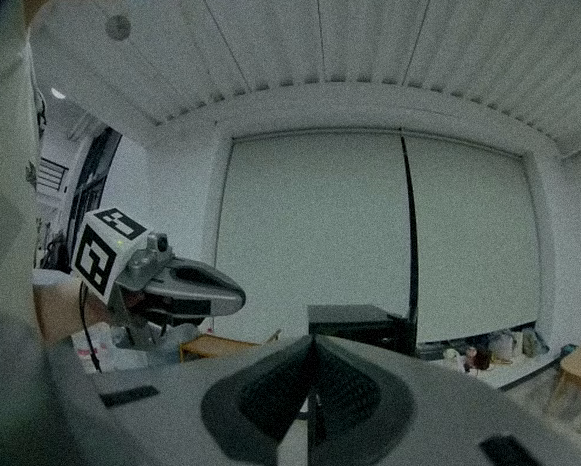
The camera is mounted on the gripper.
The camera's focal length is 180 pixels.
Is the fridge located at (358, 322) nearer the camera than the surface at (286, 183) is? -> Yep
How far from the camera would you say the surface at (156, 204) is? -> About 1.71 m
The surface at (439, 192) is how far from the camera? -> About 1.26 m
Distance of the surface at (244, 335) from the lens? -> About 1.41 m
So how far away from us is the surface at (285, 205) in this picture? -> About 1.56 m
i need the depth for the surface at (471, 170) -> About 1.21 m
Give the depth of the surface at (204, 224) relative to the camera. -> About 1.50 m
